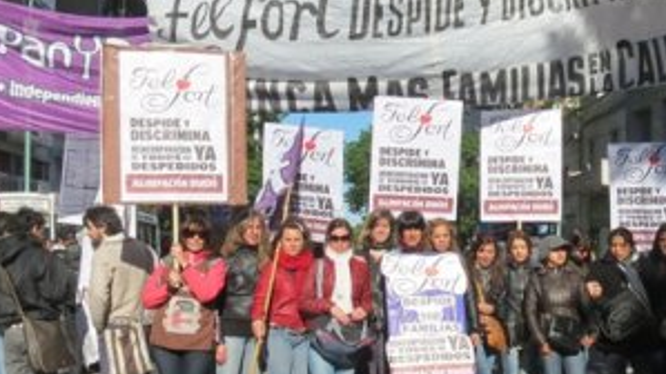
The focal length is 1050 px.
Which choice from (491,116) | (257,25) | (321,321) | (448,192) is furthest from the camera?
(491,116)

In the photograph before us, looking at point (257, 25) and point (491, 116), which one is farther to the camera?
point (491, 116)

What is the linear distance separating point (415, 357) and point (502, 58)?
2759mm

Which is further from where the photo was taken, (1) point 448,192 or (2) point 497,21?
(1) point 448,192

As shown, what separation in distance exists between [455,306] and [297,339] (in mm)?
1164

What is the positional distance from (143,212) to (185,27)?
19.3 metres

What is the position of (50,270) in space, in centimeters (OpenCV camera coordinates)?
(-201, 60, 770)

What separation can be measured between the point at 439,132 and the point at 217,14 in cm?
328

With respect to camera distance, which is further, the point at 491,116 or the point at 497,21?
the point at 491,116

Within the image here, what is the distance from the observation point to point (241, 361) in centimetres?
759

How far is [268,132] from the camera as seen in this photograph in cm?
1490

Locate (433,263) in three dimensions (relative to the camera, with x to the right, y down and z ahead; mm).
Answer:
(731, 561, 7588)

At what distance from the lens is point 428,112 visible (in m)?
11.5

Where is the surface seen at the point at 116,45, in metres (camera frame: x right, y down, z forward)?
(-1.60, -1.05, 8.04)

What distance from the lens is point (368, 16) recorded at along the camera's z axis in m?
8.91

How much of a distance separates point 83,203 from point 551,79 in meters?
9.91

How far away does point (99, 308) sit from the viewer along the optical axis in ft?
25.4

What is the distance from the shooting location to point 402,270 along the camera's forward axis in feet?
24.9

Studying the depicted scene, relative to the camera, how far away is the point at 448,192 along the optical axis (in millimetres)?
11752

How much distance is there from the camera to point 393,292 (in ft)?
24.7

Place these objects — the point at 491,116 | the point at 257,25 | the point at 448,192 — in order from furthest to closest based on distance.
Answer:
the point at 491,116 → the point at 448,192 → the point at 257,25

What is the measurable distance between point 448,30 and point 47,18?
4.58 metres

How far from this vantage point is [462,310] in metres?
7.57
